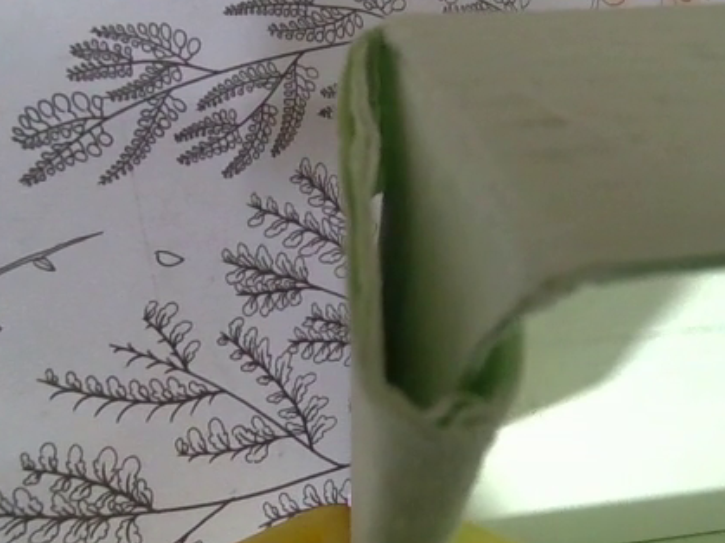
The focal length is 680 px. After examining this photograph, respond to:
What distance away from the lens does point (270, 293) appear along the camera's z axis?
11.2cm

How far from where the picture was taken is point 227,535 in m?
0.106

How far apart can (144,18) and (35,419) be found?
6.0cm

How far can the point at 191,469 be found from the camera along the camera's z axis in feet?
0.340

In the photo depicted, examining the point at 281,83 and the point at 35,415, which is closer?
the point at 35,415

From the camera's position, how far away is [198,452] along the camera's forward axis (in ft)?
0.342

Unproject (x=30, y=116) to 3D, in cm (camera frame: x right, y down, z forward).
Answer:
(-4.6, -2.1, 9.3)

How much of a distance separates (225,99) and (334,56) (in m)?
0.023

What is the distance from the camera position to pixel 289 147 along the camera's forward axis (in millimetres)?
114

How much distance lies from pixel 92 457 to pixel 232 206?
43 millimetres

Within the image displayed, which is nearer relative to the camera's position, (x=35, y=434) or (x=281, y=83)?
(x=35, y=434)

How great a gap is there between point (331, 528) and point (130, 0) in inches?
3.15

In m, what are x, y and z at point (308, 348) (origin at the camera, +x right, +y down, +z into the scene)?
(-0.009, 0.013, 0.115)

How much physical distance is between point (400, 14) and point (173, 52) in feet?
0.143

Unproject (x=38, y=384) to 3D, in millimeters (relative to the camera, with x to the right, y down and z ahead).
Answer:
(-45, 16, 92)

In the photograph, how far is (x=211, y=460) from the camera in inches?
4.14

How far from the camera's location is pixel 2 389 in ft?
0.295

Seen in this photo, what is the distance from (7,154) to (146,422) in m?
0.043

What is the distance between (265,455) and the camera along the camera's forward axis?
110 mm

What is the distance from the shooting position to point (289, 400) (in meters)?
0.113
